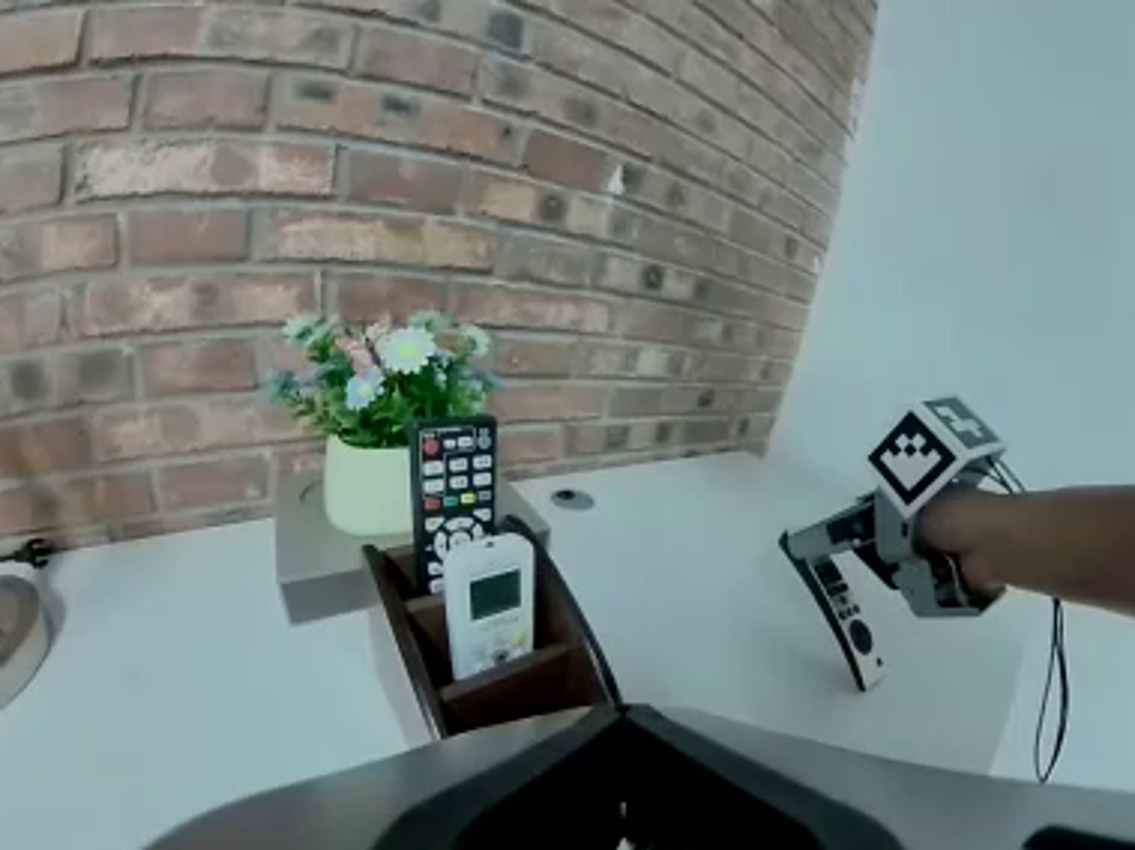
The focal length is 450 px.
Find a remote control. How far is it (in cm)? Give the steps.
Position in the image: (456, 453)
Edges: (414, 505), (495, 505)
Apparent span = 495 - 414 = 81 px
Physical span: about 4.7 cm
Distance = focal length * physical span / apparent span = 450 * 4.7 / 81 = 26.1 cm
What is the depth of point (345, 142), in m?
0.311
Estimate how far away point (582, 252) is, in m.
0.514
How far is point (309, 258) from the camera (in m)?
0.344
